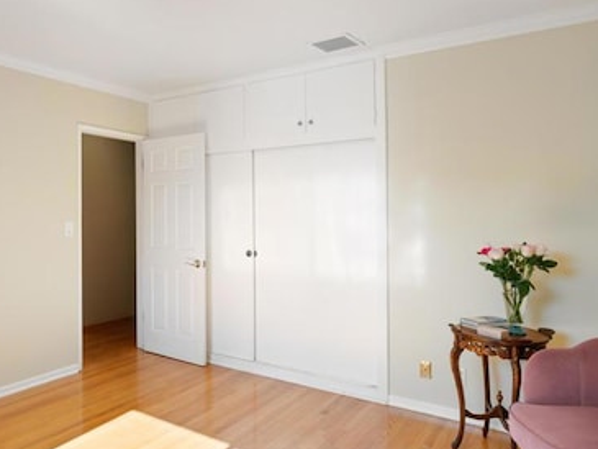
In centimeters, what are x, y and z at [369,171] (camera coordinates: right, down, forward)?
(49, -39, 372)

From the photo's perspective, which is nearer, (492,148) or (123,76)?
(492,148)

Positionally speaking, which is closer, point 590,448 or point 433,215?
point 590,448

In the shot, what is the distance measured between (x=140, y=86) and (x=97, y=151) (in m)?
1.95

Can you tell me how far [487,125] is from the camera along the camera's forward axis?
3332 mm

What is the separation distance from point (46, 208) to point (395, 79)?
2829 millimetres

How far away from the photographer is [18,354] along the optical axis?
3.39 m

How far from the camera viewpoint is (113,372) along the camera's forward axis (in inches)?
156

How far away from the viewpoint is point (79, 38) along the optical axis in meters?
3.06

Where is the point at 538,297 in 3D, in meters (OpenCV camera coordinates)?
(1.39, 0.44, 3.18)

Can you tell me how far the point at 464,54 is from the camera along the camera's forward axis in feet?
11.1

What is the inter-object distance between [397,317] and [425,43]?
1876 mm

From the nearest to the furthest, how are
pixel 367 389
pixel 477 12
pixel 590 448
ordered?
pixel 590 448
pixel 477 12
pixel 367 389

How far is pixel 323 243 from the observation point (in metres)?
3.89

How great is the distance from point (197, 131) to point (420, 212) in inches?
83.4

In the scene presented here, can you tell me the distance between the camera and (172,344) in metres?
4.45

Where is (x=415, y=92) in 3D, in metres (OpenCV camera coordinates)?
(0.76, -0.90, 3.53)

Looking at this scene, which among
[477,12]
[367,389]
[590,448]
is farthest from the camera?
[367,389]

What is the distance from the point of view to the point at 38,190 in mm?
3567

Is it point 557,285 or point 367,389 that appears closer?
point 557,285

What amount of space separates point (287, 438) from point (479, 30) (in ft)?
9.20

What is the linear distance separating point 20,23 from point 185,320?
276 cm

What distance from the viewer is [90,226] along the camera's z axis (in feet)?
18.8
